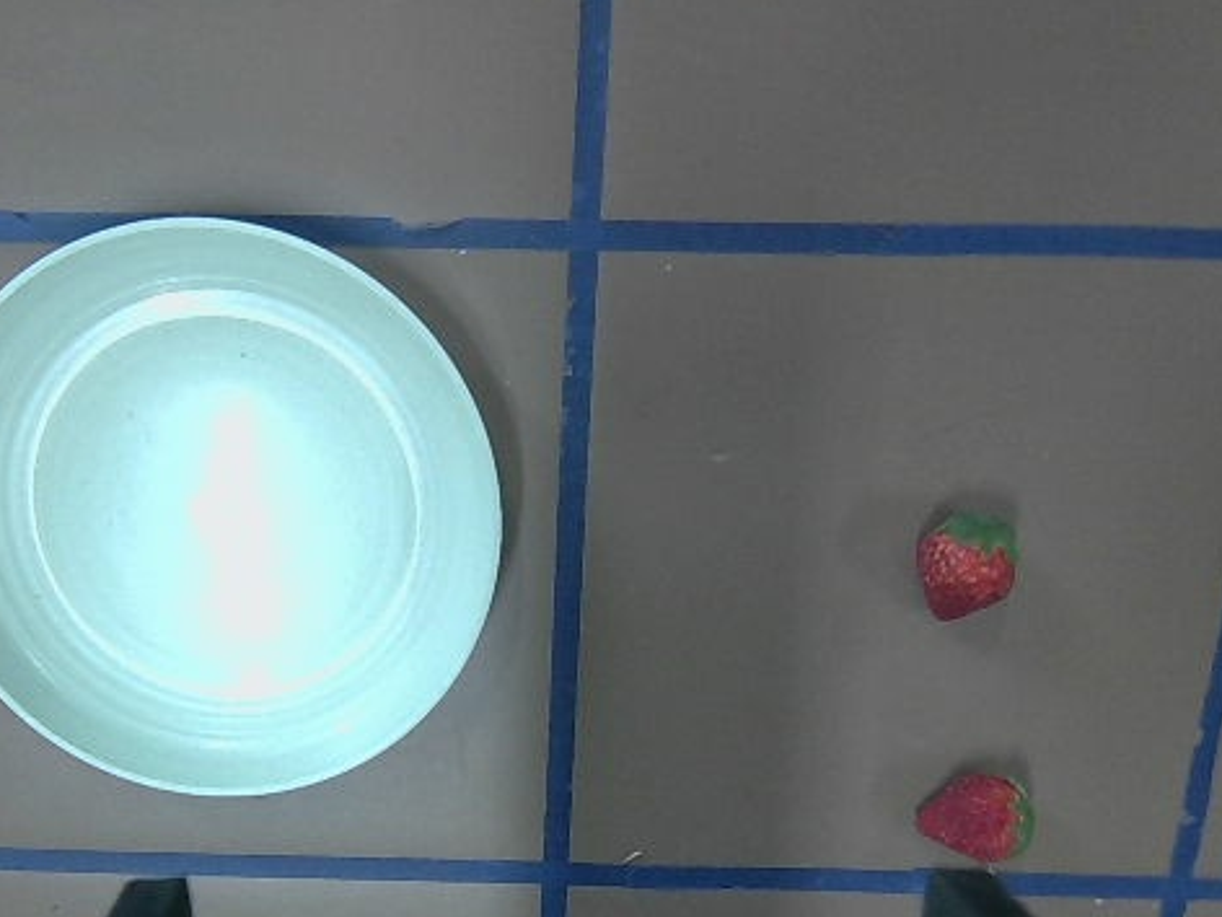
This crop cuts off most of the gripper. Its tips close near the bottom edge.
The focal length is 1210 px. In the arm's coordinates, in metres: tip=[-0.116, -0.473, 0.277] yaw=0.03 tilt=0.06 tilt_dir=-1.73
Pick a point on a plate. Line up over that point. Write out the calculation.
Plate: pixel (208, 490)
Spot straight below the gripper: (527, 505)
Offset right in the image ≈ -0.112 m
Offset up in the image ≈ 0.008 m
Image right, in the arm's axes = (cos(yaw), sin(yaw)) = (cos(0.03), sin(0.03)) = (1.000, 0.030)
Image up, in the arm's axes = (-sin(yaw), cos(yaw)) = (-0.030, 1.000)
Move = offset right × image right + offset up × image up = -0.112 × (1.000, 0.030) + 0.008 × (-0.030, 1.000) = (-0.112, 0.005) m
New position = tip + move = (-0.116, -0.473) + (-0.112, 0.005) = (-0.228, -0.468) m
Length of the move = √((-0.112)² + 0.005²) = 0.112 m
Lined up before moving (within 0.02 m)? 0.112 ≥ 0.02, so no
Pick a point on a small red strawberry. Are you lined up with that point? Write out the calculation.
Small red strawberry: pixel (969, 558)
Spot straight below the gripper: (527, 505)
Offset right in the image ≈ 0.148 m
Offset up in the image ≈ -0.015 m
Image right, in the arm's axes = (cos(yaw), sin(yaw)) = (cos(0.03), sin(0.03)) = (1.000, 0.030)
Image up, in the arm's axes = (-sin(yaw), cos(yaw)) = (-0.030, 1.000)
Move = offset right × image right + offset up × image up = 0.148 × (1.000, 0.030) + (-0.015) × (-0.030, 1.000) = (0.148, -0.011) m
New position = tip + move = (-0.116, -0.473) + (0.148, -0.011) = (0.032, -0.484) m
Length of the move = √(0.148² + (-0.011)²) = 0.148 m
Lined up (within 0.02 m)? 0.148 ≥ 0.02, so no
